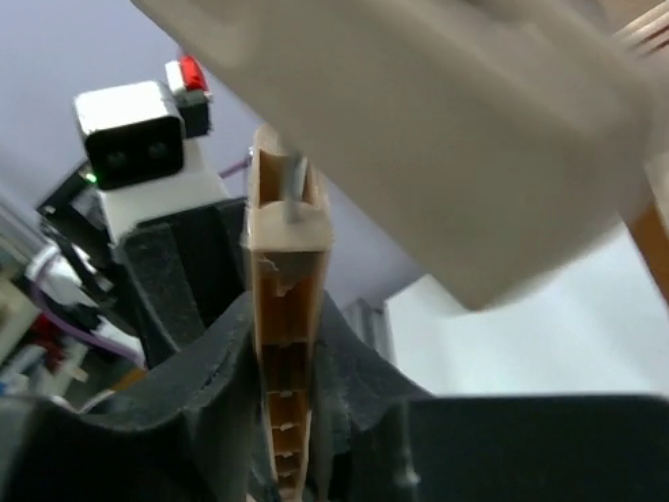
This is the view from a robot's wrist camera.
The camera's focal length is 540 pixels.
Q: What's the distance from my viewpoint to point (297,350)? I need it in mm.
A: 110mm
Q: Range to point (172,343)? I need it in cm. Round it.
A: 21cm
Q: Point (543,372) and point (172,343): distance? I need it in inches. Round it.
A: 16in
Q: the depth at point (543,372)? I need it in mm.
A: 527mm
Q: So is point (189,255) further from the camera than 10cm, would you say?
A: yes
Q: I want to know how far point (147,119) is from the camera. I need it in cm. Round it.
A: 22cm
